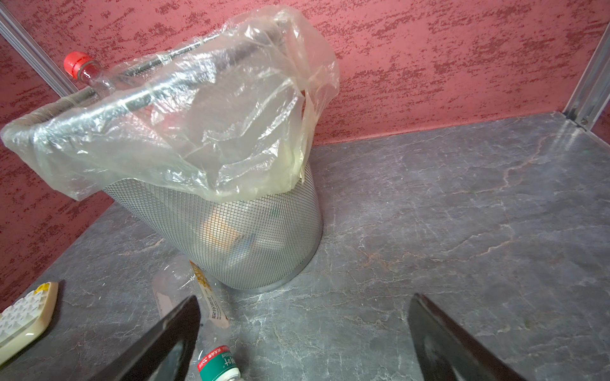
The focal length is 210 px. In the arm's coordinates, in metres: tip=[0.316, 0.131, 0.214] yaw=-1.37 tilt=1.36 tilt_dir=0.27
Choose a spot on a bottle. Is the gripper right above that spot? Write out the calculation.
Bottle: pixel (181, 281)
Where the gripper would land: below the image
Offset right in the image ≈ -0.279 m
Offset up in the image ≈ 0.153 m
Image right, in the arm's axes = (cos(yaw), sin(yaw)) = (cos(-1.37), sin(-1.37)) = (0.199, -0.980)
Image up, in the arm's axes = (-sin(yaw), cos(yaw)) = (0.980, 0.199)
Move = offset right × image right + offset up × image up = -0.279 × (0.199, -0.980) + 0.153 × (0.980, 0.199) = (0.094, 0.304) m
New position = tip + move = (0.316, 0.131) + (0.094, 0.304) = (0.410, 0.435) m
Distance to move = √(0.094² + 0.304²) = 0.318 m
Lined up (within 0.02 m)? 0.318 ≥ 0.02, so no
